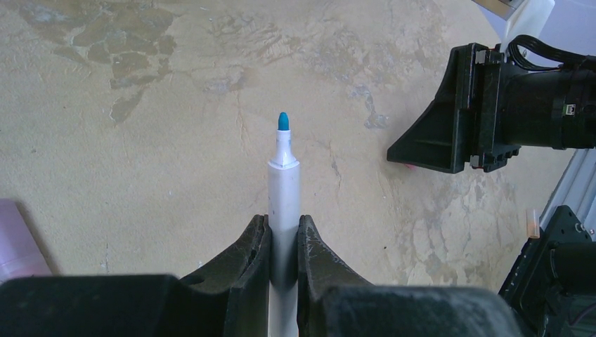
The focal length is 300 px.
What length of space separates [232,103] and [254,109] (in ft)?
0.067

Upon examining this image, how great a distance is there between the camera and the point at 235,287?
64mm

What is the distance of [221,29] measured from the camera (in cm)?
28.8

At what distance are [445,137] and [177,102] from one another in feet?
0.761

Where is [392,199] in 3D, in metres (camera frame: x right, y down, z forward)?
(0.096, 0.030, 0.320)

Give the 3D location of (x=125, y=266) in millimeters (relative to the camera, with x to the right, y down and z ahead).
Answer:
(-122, 65, 207)

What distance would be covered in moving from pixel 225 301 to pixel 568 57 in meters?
0.280

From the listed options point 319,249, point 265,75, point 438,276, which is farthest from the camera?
point 438,276

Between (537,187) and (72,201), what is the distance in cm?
55.3

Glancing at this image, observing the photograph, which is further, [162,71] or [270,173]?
[162,71]

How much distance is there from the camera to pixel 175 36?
0.875 ft

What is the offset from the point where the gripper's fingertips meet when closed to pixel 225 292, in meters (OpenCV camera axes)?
(-0.007, -0.001, -0.092)

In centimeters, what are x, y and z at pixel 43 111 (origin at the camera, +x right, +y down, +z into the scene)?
(-18.2, -4.2, 21.0)

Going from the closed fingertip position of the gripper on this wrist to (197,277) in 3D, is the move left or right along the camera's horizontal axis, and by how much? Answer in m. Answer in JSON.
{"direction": "left", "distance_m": 0.019}

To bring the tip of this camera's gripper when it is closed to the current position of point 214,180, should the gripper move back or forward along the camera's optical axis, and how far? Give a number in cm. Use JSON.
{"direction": "forward", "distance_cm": 9.9}

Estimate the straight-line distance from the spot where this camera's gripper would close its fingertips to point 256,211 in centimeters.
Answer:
11.2

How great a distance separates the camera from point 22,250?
17.4cm

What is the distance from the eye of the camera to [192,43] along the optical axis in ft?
0.892

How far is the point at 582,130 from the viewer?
0.200 metres

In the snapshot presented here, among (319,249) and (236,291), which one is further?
(319,249)

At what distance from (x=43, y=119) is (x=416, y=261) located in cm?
34.1

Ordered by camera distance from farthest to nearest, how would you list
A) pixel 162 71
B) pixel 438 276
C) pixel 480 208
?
1. pixel 480 208
2. pixel 438 276
3. pixel 162 71

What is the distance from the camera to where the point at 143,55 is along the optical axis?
0.821 feet

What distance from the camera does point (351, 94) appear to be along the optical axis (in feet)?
1.098

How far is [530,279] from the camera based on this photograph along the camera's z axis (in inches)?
14.20

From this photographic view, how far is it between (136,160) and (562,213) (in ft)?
1.765
